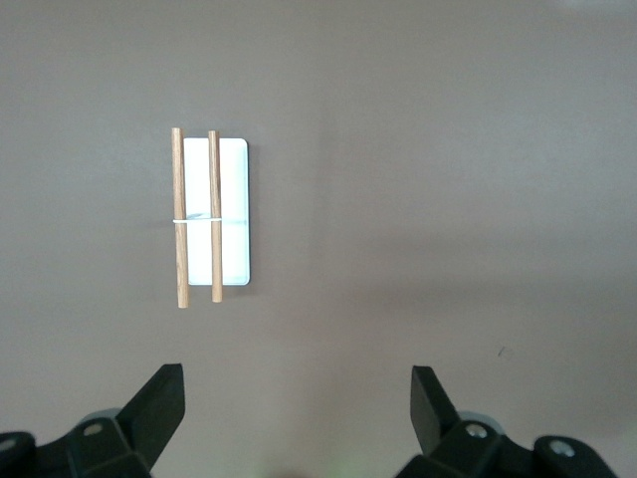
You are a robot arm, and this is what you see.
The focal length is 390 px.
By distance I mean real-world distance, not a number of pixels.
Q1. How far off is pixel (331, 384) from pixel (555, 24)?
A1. 71.1 cm

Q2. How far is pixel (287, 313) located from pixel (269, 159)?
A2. 26.2 cm

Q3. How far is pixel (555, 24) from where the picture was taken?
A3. 62.1 cm

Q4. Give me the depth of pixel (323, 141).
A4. 63.3 cm

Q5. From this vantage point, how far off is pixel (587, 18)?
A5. 62.1 cm

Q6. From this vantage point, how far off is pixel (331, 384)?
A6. 68.9 cm

